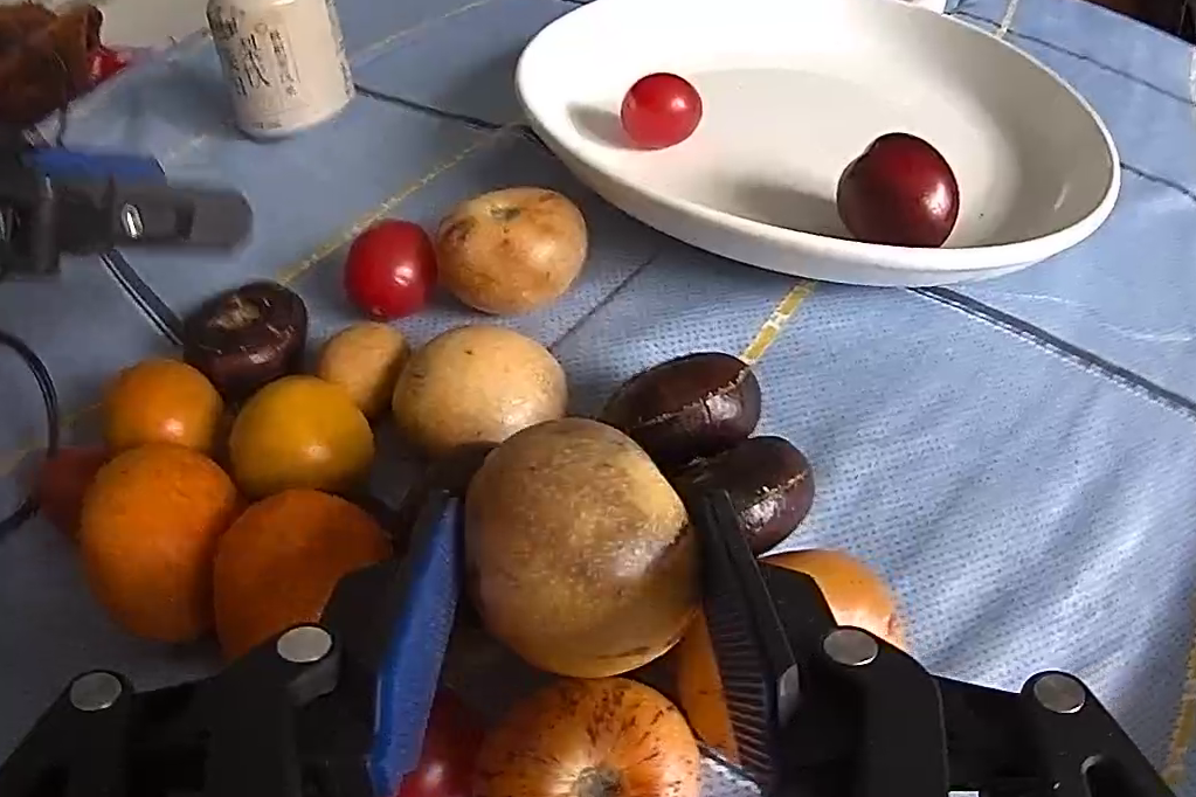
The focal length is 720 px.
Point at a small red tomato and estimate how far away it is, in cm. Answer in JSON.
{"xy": [657, 109], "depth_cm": 26.6}
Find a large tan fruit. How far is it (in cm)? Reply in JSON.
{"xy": [579, 541], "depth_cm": 10.7}
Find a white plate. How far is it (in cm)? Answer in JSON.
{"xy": [800, 71], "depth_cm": 34.1}
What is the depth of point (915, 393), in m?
0.194
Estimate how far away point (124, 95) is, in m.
0.413
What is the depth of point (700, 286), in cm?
23.0
